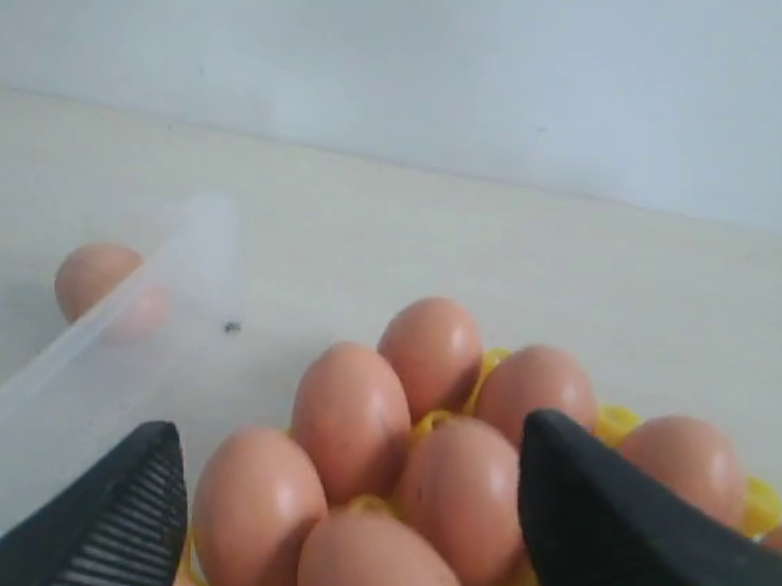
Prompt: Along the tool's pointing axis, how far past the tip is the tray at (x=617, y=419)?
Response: 11.9 cm

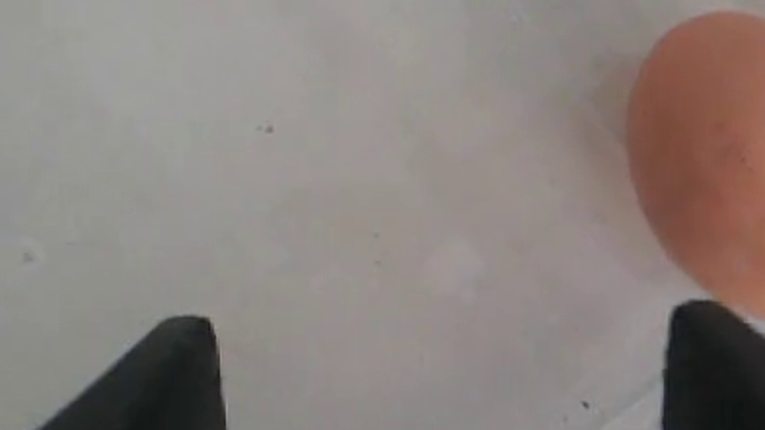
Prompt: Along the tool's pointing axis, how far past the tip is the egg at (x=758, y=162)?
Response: 5.0 cm

